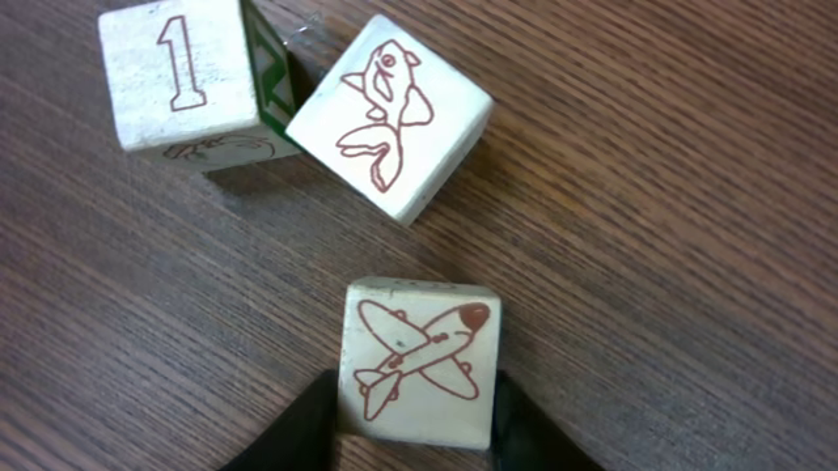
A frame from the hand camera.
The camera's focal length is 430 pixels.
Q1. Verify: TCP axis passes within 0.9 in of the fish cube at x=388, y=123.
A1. nope

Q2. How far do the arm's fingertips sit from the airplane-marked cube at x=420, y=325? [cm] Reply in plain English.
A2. The airplane-marked cube at x=420, y=325 is located 2.1 cm from the end effector's fingertips.

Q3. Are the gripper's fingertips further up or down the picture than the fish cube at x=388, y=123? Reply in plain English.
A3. The gripper's fingertips are further down in the picture.

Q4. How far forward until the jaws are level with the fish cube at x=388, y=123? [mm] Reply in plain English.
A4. The forward distance from the fingertips along the approach axis to the fish cube at x=388, y=123 is 13 mm.

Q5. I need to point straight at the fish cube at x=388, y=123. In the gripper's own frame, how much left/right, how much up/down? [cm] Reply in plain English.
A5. In gripper coordinates, pointing the fingers straight at the fish cube at x=388, y=123 calls for a shift of 0.5 cm to the left and 5.6 cm up.

